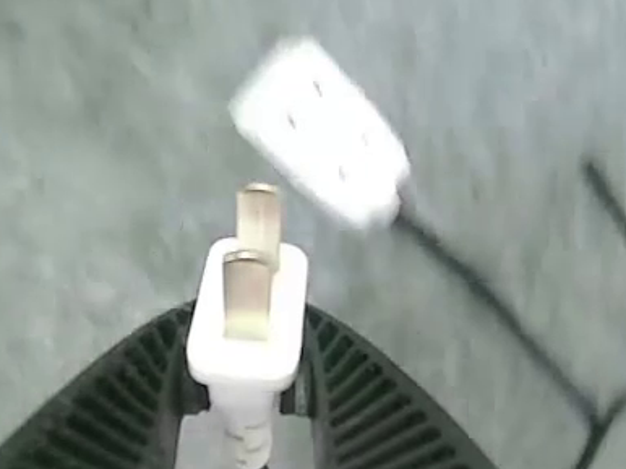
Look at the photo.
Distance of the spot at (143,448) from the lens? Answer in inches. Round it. 4
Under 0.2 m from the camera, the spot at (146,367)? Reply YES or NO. YES
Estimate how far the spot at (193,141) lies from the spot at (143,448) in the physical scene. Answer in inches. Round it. 5
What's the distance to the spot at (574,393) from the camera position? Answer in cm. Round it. 28
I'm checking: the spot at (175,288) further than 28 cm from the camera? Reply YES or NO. NO
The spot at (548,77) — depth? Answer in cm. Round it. 26
